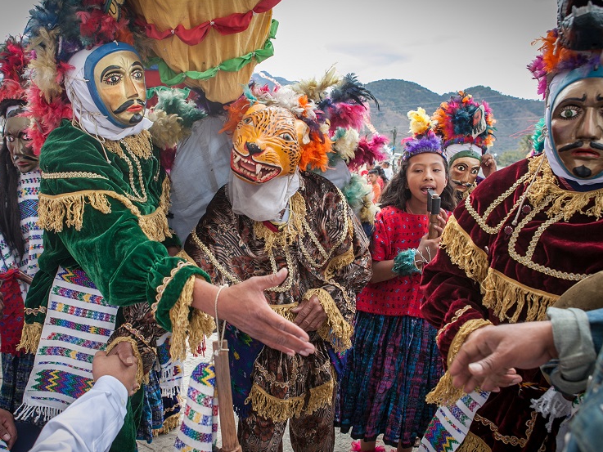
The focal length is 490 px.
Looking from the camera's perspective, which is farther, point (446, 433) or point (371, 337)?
point (371, 337)

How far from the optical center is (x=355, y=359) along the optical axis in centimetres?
329

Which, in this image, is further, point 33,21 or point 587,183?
point 33,21

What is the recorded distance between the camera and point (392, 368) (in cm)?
319

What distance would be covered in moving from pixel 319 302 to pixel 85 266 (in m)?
1.13

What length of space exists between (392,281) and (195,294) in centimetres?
175

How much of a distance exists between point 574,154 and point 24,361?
3120 millimetres

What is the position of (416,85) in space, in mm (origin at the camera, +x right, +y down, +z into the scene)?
(4398, -5379, 19175)

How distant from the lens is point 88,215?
2111mm

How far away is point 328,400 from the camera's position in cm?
256

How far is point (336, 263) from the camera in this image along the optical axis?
2.67 meters

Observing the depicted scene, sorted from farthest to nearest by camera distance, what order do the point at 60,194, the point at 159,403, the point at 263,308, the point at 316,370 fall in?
the point at 159,403, the point at 316,370, the point at 60,194, the point at 263,308

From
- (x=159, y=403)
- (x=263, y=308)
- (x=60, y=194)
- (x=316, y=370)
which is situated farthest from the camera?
(x=159, y=403)

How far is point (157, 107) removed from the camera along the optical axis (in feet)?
8.93

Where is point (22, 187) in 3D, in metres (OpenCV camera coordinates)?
(-1.82, -0.25, 3.11)

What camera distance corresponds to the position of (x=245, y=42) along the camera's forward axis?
2.40 metres

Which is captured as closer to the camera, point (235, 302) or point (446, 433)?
point (235, 302)

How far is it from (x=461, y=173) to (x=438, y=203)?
1486mm

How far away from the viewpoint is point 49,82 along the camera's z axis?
2.30 metres

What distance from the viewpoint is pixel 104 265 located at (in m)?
2.02

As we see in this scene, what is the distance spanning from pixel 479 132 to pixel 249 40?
2.72 m

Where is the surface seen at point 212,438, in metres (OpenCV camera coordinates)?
(-0.42, 0.99, 2.24)

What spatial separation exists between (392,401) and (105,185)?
2.24m
